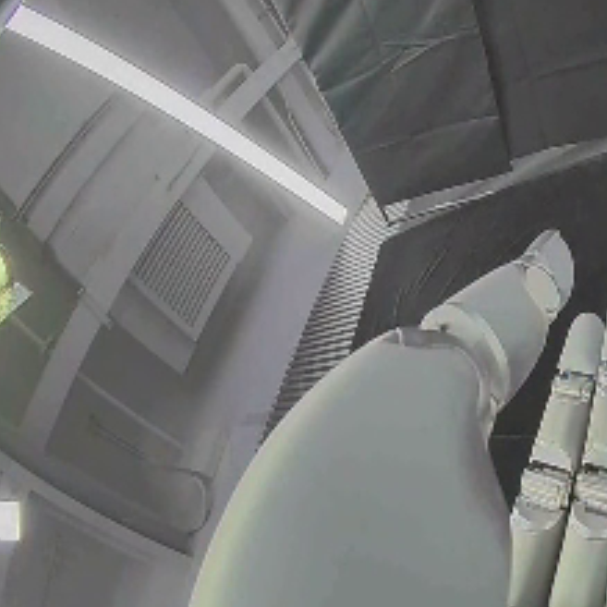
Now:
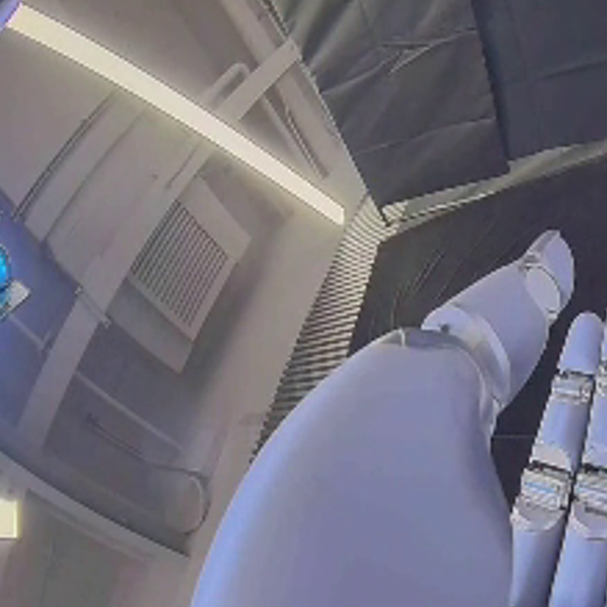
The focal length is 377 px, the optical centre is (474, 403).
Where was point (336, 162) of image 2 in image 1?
[338, 161]
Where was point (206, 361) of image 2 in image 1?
[208, 362]
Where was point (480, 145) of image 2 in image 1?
[483, 143]
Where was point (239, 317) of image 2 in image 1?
[242, 317]
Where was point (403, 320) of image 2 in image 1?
[403, 319]
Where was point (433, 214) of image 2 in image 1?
[434, 214]
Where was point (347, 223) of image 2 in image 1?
[349, 222]
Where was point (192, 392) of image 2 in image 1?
[195, 392]
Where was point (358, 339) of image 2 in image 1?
[360, 339]
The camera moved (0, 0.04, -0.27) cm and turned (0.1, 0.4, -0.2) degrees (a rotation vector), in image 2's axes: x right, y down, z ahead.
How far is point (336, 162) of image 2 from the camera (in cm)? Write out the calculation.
Match in image 1: (338, 161)
Lens distortion: too large to triangulate
Depth by eye ≈ 201.9 cm
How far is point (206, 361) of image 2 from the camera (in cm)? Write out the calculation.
Match in image 1: (208, 362)
Lens distortion: too large to triangulate
Depth by eye ≈ 140.7 cm
